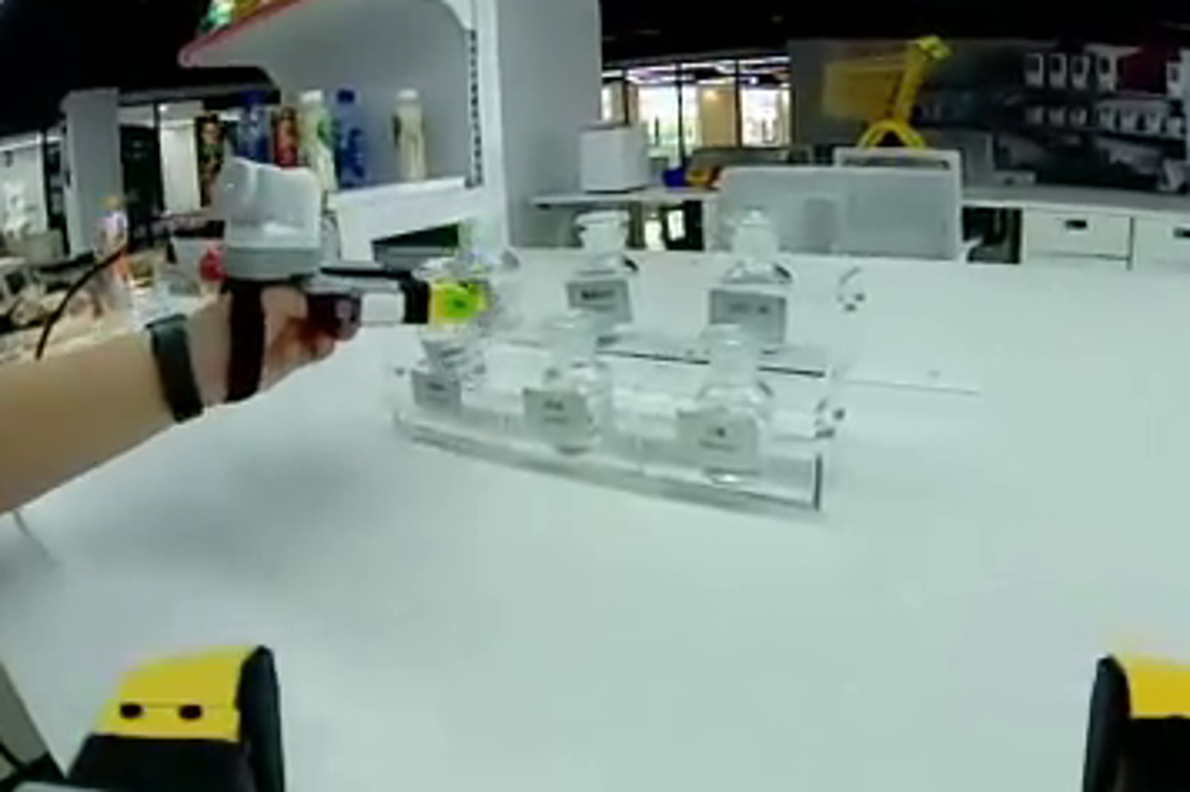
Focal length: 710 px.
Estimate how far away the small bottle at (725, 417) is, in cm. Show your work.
Physical size ≈ 8.8 cm
Edge pixels: (712, 476), (745, 332)
Size in pixels = √((745 - 712)² + (476 - 332)²) = 148 px
Depth = focal length · physical size / size in pixels = 710 · 8.8 / 148 = 42.2 cm
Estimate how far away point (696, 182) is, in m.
3.09
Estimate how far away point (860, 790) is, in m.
0.20
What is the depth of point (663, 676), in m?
0.27
